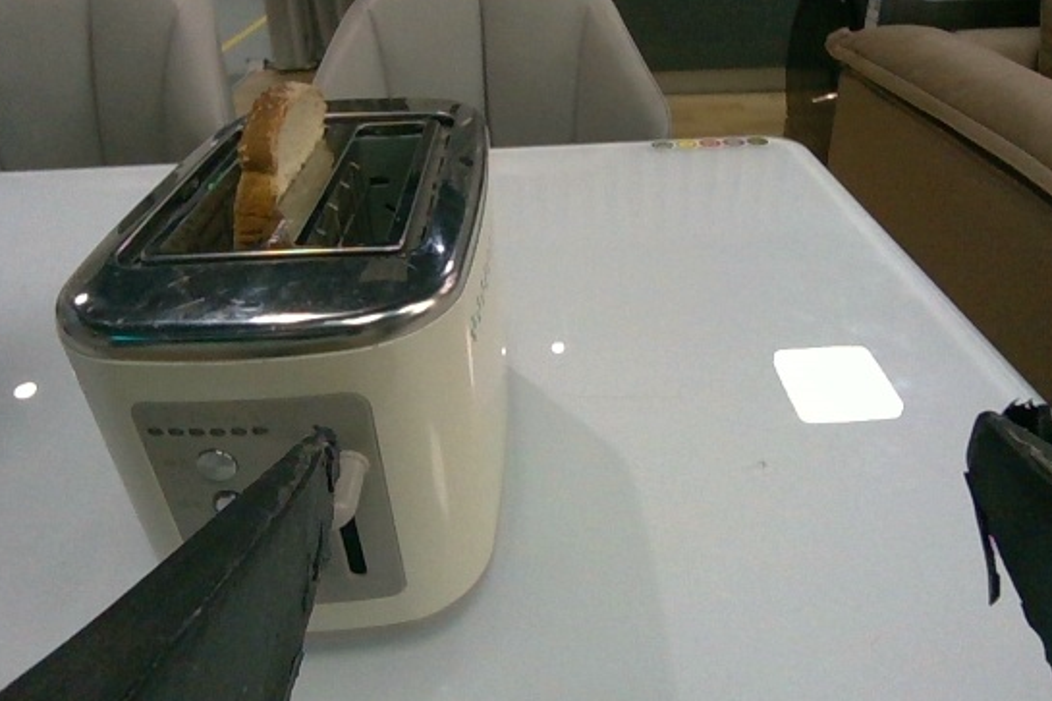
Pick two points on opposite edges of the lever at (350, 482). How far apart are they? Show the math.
Physical size ≈ 2.6 cm
Endpoints: (343, 527), (356, 453)
Apparent size = √((356 - 343)² + (527 - 453)²) = 75 px
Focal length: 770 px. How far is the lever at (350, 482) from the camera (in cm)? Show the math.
Distance from the camera = focal length · physical size / apparent size = 770 · 2.6 / 75 = 26.7 cm
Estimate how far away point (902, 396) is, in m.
0.505
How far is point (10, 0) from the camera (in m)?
1.003
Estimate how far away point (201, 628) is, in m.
0.069
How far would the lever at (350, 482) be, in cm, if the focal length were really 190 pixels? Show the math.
Distance from the camera = focal length · physical size / apparent size = 190 · 2.6 / 75 = 6.6 cm
